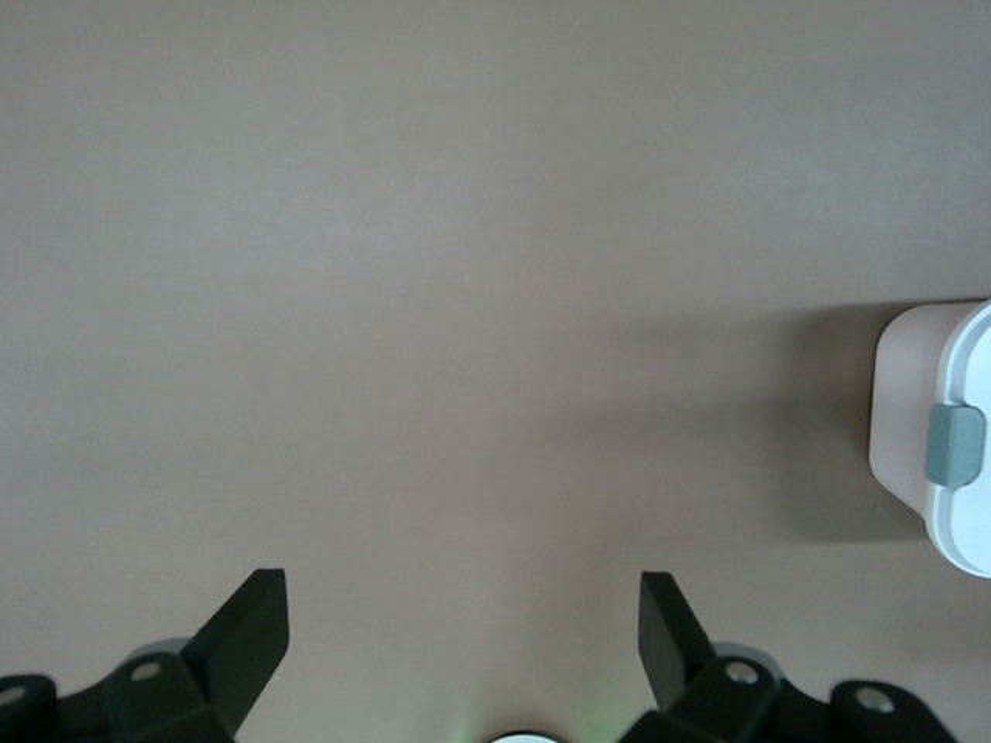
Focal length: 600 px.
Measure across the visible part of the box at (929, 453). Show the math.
Real span ≈ 20.4 cm
Edge pixels: (929, 305), (929, 537)
Span in the image = 537 − 305 = 232 px
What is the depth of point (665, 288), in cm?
60.0
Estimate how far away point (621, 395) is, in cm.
62.5
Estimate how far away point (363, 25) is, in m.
0.554
